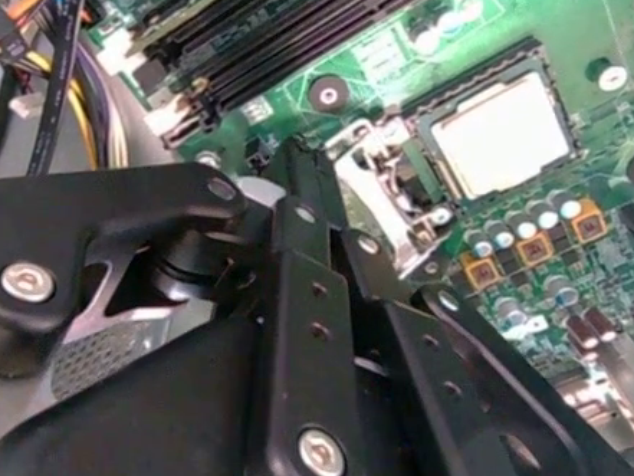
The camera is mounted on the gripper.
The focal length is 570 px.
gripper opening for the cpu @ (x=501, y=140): 34 mm.
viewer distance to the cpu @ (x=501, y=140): 172 mm.
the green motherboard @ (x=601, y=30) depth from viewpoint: 161 mm.
